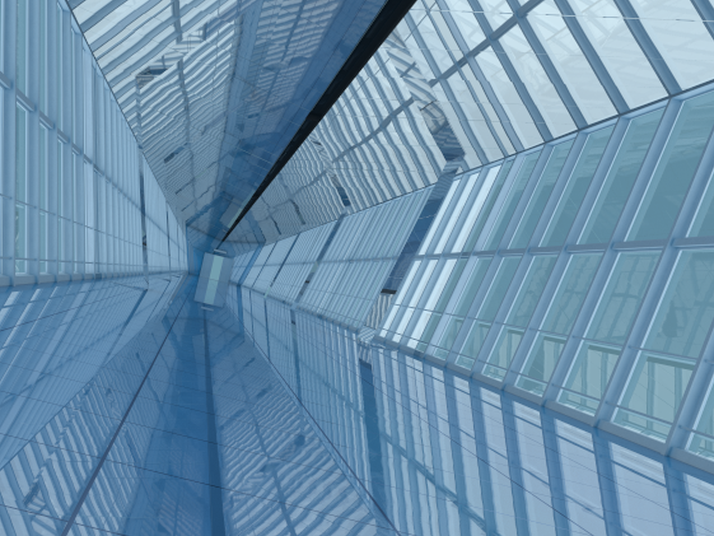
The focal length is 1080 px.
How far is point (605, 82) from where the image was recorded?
14.9 m

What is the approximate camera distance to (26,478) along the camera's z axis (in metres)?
3.37

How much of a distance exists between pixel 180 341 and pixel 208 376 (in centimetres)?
276

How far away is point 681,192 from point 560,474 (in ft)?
93.7

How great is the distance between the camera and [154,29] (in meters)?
17.3

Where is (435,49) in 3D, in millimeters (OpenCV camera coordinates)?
(969, -2508, 12830)

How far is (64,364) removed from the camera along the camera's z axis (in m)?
6.41

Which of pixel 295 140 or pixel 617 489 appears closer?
pixel 617 489

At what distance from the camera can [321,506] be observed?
13.8ft

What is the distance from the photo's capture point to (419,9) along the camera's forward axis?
10.8 m

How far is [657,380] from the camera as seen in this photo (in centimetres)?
3166

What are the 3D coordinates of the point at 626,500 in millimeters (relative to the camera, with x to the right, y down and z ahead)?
(1472, 1192, 6881)

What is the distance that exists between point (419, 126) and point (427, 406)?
1036 centimetres

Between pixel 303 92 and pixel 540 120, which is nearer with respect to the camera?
pixel 303 92

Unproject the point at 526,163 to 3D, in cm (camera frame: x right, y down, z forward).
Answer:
(609, -371, 4025)

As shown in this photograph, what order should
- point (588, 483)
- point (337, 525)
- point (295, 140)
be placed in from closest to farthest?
1. point (337, 525)
2. point (588, 483)
3. point (295, 140)

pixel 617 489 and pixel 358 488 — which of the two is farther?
pixel 617 489

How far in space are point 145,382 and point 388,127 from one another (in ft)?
46.4

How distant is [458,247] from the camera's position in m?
24.3

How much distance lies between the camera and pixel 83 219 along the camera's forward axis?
68.2 ft

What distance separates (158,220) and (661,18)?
33.0 m

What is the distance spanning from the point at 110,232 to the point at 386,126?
6.84 metres

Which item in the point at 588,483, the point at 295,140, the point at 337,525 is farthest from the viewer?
the point at 295,140
